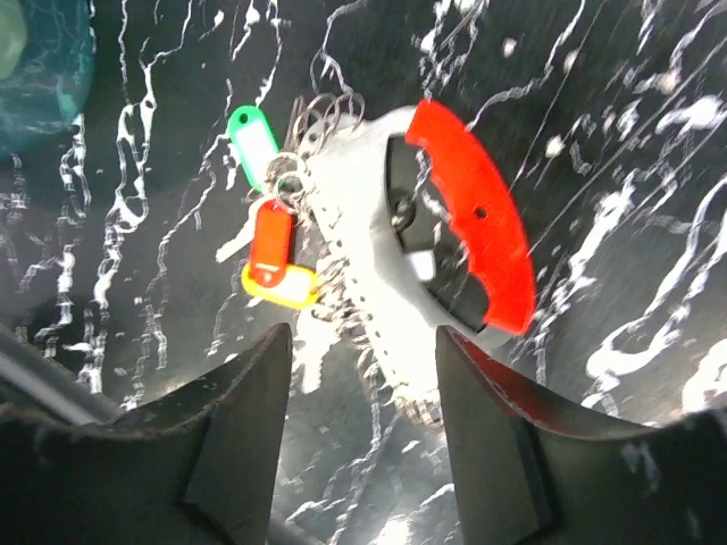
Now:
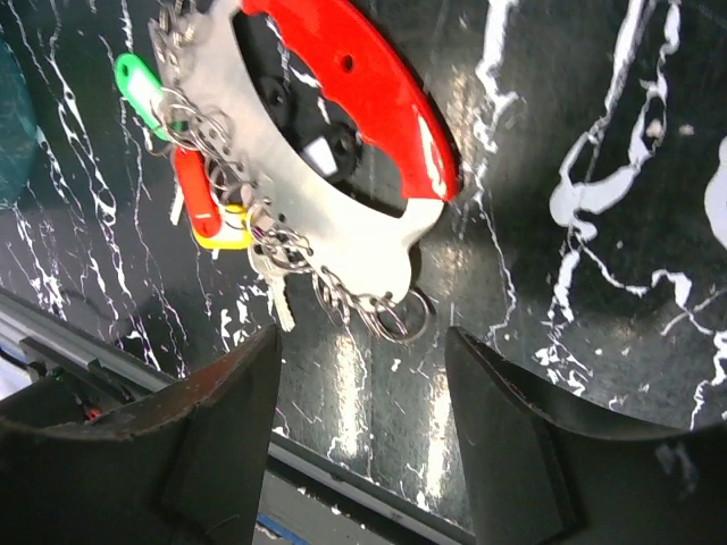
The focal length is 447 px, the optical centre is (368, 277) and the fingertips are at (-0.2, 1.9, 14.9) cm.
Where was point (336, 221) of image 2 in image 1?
[414, 318]
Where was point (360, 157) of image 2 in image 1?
[455, 277]
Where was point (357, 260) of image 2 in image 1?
[419, 355]
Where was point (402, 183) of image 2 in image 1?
[488, 311]
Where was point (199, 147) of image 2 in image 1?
[298, 212]
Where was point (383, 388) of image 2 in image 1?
[387, 464]
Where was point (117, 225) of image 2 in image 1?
[134, 235]
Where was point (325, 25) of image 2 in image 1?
[475, 181]
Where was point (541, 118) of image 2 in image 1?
[603, 303]
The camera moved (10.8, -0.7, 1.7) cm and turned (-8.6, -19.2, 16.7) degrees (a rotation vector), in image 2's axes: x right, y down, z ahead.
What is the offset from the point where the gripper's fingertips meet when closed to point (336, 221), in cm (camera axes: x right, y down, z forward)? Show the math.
Match in image 1: (414, 318)
Lens distortion: small
Without the rotation = (414, 318) rotated by (8.6, 19.2, -16.7) degrees = (576, 212)
Parallax in x = 576 − 336 = 240 px
Pixels from centre = 576 − 368 = 208 px
Depth = (focal length × move right − pixels from centre × move ahead) ÷ parallax = (447 × 10.8 − 208 × 1.7) ÷ 240 = (4827.6 − 353.6) ÷ 240 = 4474 ÷ 240 = 18.6 cm
Right of the camera = (x − centre x) × depth ÷ focal length = (336 − 368) × 18.6 ÷ 447 = -1.3 cm
Down from the camera = (y − centre y) × depth ÷ focal length = (221 − 277) × 18.6 ÷ 447 = -2.3 cm
Offset = (right, down, depth) − fingertips = (-1.3, -2.3, 18.6) − (-0.2, 1.9, 14.9) = (-1.1, -4.2, 3.7) cm
Between the fingers? no
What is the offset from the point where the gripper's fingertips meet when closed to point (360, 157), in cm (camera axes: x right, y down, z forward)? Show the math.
Match in image 1: (455, 277)
Lens distortion: small
Without the rotation = (455, 277) rotated by (8.6, 19.2, -16.7) degrees = (614, 152)
Parallax in x = 614 − 360 = 254 px
Pixels from centre = 614 − 368 = 246 px
Depth = (focal length × move right − pixels from centre × move ahead) ÷ parallax = (447 × 10.8 − 246 × 1.7) ÷ 254 = (4827.6 − 418.2) ÷ 254 = 4409.4 ÷ 254 = 17.4 cm
Right of the camera = (x − centre x) × depth ÷ focal length = (360 − 368) × 17.4 ÷ 447 = -0.3 cm
Down from the camera = (y − centre y) × depth ÷ focal length = (157 − 277) × 17.4 ÷ 447 = -4.7 cm
Offset = (right, down, depth) − fingertips = (-0.3, -4.7, 17.4) − (-0.2, 1.9, 14.9) = (-0.1, -6.6, 2.5) cm
Between the fingers? no
